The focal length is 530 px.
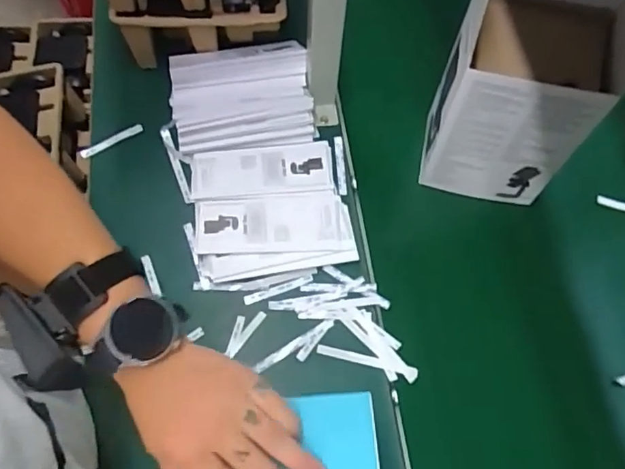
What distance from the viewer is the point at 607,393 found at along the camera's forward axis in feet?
2.462

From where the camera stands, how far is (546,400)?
2.556 ft

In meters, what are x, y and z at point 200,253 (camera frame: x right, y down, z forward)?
(-0.139, 0.023, 0.658)

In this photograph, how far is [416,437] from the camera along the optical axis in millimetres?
819

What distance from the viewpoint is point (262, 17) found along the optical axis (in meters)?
0.687

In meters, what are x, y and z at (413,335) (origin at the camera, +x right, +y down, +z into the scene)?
(0.165, 0.165, 0.871)

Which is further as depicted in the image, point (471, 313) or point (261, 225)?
point (471, 313)

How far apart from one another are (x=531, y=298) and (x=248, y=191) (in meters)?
0.474

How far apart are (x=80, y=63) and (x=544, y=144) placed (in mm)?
879

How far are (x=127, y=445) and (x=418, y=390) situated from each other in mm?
457

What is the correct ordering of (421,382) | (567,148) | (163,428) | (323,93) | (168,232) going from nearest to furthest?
(163,428), (567,148), (323,93), (421,382), (168,232)

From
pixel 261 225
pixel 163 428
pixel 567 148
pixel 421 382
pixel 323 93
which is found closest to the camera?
pixel 163 428

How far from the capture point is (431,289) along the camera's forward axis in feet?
2.878

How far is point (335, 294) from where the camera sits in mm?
653

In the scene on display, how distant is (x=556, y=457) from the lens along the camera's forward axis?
741 millimetres

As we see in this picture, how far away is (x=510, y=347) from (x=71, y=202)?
679mm

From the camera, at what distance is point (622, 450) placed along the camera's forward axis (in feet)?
2.343

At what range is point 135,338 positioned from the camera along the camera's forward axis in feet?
1.172

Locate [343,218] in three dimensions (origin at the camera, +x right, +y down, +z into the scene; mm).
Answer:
(40, -21, 683)

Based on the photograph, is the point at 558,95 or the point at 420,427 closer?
the point at 558,95

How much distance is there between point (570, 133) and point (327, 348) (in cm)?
35.7

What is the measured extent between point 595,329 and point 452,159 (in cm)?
36.4
